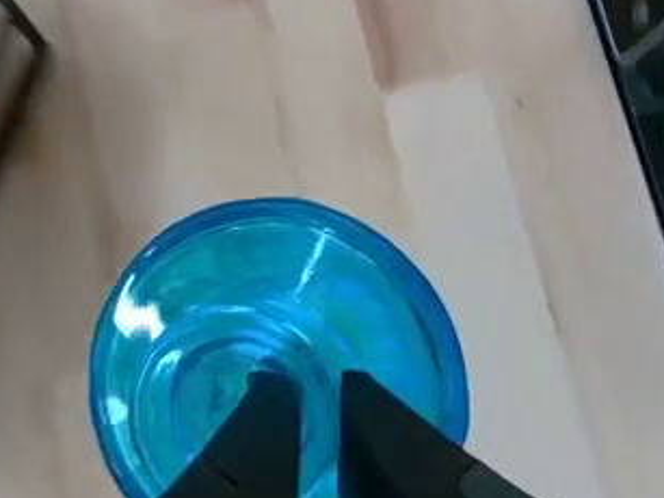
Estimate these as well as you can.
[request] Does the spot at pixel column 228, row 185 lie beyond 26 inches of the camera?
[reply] no
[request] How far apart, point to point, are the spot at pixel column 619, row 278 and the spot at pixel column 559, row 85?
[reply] It comes to 3.3 inches.
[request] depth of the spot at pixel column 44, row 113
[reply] Estimated at 11.9 inches.
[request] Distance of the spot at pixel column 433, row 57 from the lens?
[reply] It's roughly 12.1 inches from the lens.
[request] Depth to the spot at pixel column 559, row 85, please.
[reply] Estimated at 12.0 inches.
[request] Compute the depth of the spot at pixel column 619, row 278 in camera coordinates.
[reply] Close to 11.5 inches.
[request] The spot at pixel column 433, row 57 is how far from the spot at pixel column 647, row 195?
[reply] Around 4.1 inches.
